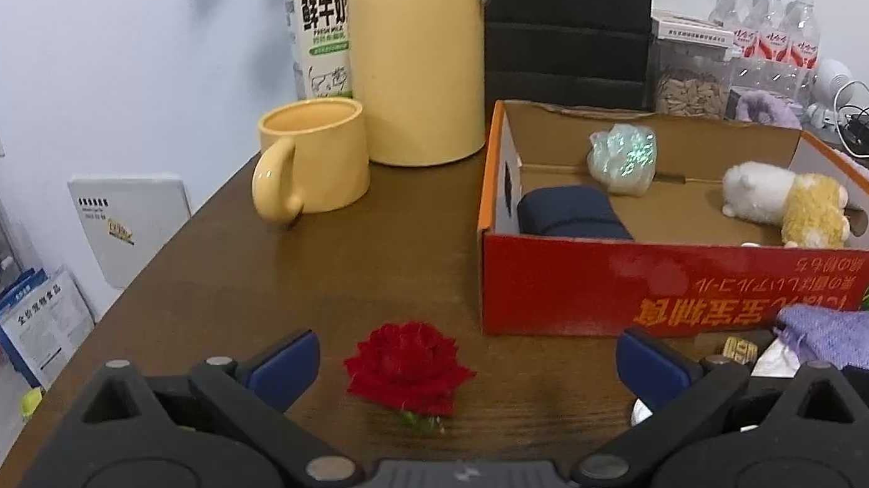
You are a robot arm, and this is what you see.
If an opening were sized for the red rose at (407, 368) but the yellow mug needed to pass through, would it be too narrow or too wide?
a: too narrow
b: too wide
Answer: a
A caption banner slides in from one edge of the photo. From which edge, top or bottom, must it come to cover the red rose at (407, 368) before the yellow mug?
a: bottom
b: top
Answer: a
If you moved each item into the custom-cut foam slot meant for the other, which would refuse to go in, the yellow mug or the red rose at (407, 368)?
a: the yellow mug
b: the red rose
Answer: a
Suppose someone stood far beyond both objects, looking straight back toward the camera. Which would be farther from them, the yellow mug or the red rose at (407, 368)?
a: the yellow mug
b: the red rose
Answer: b
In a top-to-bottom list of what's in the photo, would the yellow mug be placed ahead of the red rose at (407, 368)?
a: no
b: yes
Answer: b
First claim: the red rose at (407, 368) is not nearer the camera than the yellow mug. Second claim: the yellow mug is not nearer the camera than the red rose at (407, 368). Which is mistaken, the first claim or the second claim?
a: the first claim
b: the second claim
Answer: a
